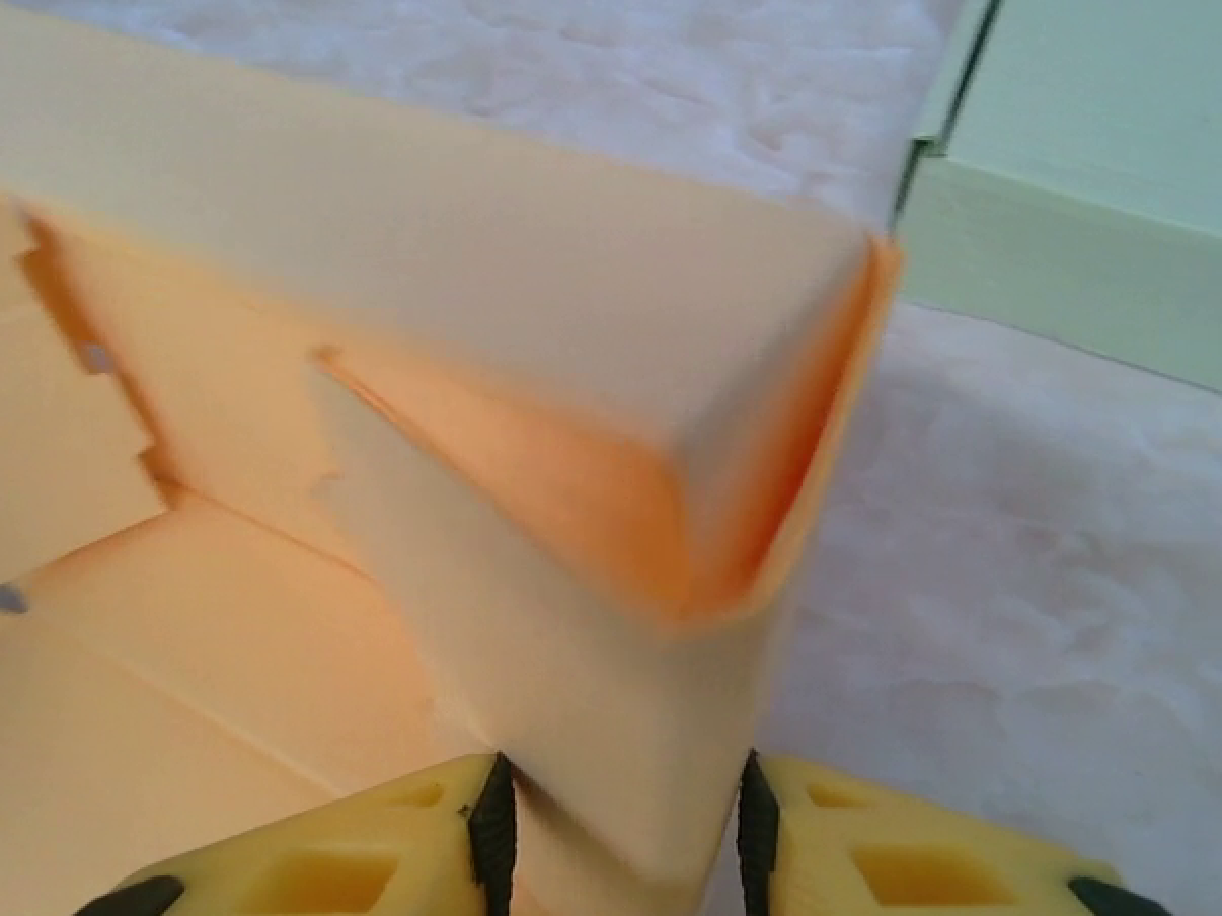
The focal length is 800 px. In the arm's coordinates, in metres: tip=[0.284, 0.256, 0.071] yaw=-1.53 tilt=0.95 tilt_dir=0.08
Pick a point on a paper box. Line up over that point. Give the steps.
Paper box: pixel (558, 375)
Spot straight below the gripper: (629, 796)
Error right in the image ≈ -0.003 m
Error up in the image ≈ 0.024 m
Image right, in the arm's axes = (cos(yaw), sin(yaw)) = (cos(-1.53), sin(-1.53)) = (0.041, -0.999)
Image up, in the arm's axes = (-sin(yaw), cos(yaw)) = (0.999, 0.041)
Move = error right × image right + error up × image up = -0.003 × (0.041, -0.999) + 0.024 × (0.999, 0.041) = (0.024, 0.004) m
Target = tip + move = (0.284, 0.256) + (0.024, 0.004) = (0.308, 0.260) m
Distance to move = √(0.024² + 0.004²) = 0.024 m
Lined up already (within 0.02 m)? 0.024 ≥ 0.02, so no
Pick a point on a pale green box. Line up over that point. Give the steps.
Pale green box: pixel (1085, 201)
Spot straight below the gripper: (629, 796)
Error right in the image ≈ 0.096 m
Error up in the image ≈ 0.120 m
Image right, in the arm's axes = (cos(yaw), sin(yaw)) = (cos(-1.53), sin(-1.53)) = (0.041, -0.999)
Image up, in the arm's axes = (-sin(yaw), cos(yaw)) = (0.999, 0.041)
Move = error right × image right + error up × image up = 0.096 × (0.041, -0.999) + 0.120 × (0.999, 0.041) = (0.124, -0.091) m
Target = tip + move = (0.284, 0.256) + (0.124, -0.091) = (0.408, 0.165) m
Distance to move = √(0.124² + (-0.091)²) = 0.154 m
Lined up already (within 0.02 m)? 0.154 ≥ 0.02, so no
